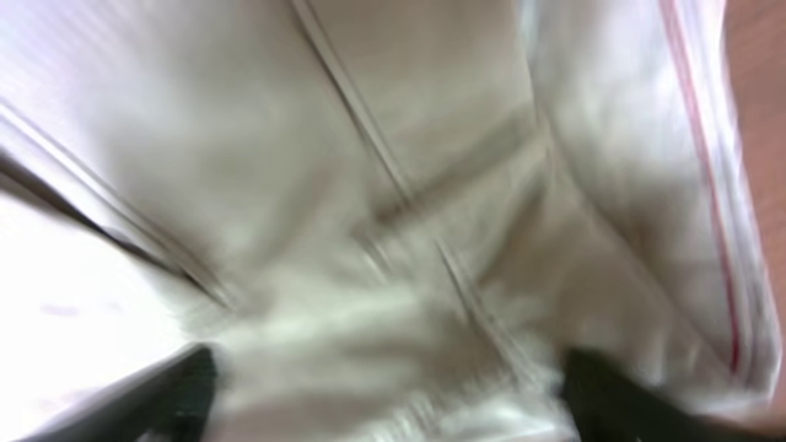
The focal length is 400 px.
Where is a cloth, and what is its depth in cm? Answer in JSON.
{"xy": [410, 171], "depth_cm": 12.4}
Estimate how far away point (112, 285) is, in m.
0.15
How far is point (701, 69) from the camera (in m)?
0.11
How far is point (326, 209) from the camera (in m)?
0.13
